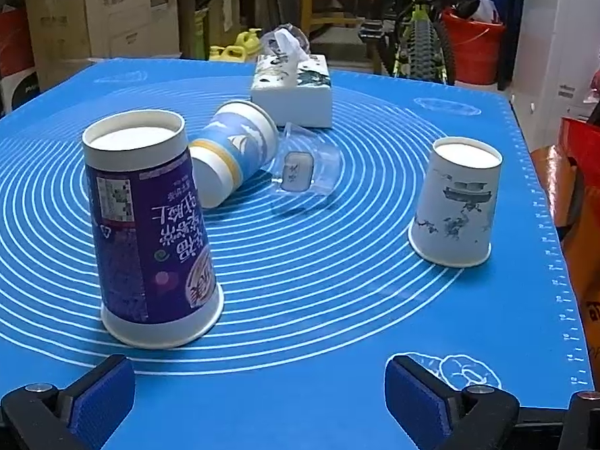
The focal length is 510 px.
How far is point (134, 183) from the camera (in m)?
0.243
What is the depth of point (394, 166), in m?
0.482
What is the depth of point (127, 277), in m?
0.272
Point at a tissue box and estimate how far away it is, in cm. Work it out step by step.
Pixel: (300, 98)
Edges: (251, 91), (331, 91)
Size in pixels = 331 - 251 = 80 px
Physical size ≈ 8.7 cm
Distance = focal length * physical size / size in pixels = 510 * 8.7 / 80 = 55.5 cm
